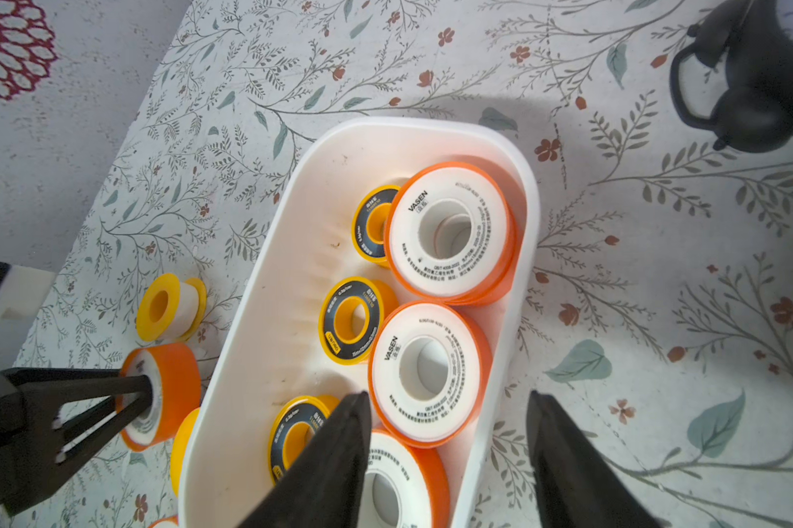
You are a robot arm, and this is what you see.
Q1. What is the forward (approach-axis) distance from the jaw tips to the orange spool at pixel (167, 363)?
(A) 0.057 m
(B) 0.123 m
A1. B

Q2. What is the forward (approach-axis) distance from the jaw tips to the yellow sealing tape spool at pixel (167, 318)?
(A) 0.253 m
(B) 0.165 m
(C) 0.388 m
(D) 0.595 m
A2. B

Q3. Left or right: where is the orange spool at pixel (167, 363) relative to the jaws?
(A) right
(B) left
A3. B

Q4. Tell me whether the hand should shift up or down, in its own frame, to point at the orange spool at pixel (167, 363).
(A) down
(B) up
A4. A

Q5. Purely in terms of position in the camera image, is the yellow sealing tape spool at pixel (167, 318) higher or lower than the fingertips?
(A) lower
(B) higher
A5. B

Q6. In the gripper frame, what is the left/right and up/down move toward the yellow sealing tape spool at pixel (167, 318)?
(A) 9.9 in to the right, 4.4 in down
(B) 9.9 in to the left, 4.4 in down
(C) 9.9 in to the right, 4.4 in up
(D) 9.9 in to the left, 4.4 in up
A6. B

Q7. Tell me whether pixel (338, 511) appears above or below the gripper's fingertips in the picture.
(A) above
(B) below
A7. B

